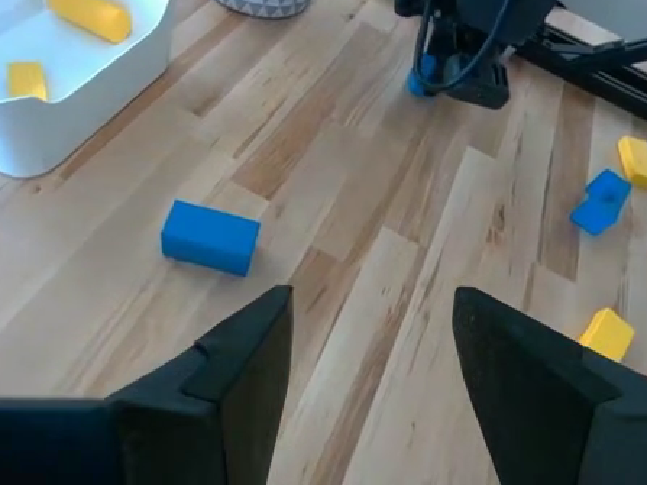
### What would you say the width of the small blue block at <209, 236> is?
Somewhere near 3.8cm.

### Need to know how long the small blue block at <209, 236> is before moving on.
6.1cm end to end.

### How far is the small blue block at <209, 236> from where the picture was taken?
31.5cm.

